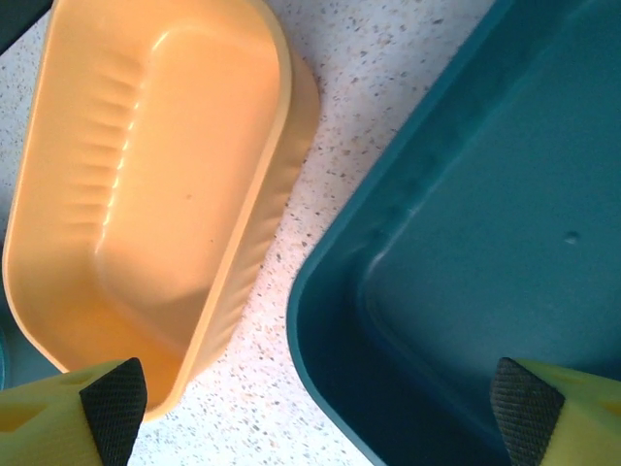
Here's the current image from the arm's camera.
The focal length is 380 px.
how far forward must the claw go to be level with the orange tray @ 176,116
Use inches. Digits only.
8.1
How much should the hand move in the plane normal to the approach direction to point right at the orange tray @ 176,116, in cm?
left 9.7, up 3.1
